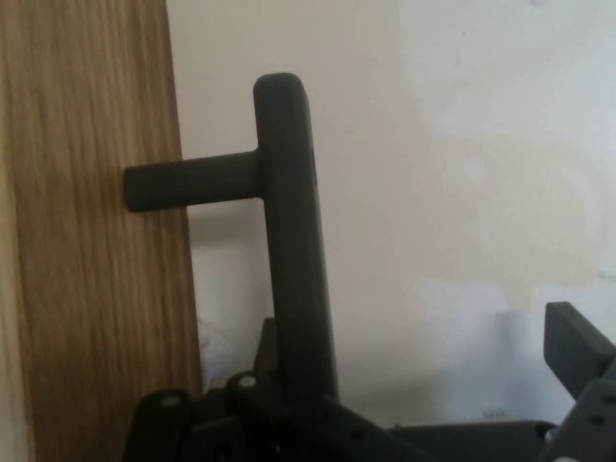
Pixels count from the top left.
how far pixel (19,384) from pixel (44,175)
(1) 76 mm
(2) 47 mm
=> (2) 47 mm
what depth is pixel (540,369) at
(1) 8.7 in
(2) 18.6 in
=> (1) 8.7 in
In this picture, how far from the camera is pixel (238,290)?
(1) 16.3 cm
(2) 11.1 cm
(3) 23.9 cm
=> (3) 23.9 cm
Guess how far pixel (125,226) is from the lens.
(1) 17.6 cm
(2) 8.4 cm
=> (1) 17.6 cm
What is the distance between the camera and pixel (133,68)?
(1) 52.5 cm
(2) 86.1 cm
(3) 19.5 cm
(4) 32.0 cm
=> (3) 19.5 cm
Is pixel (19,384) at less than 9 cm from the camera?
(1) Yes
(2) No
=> (2) No
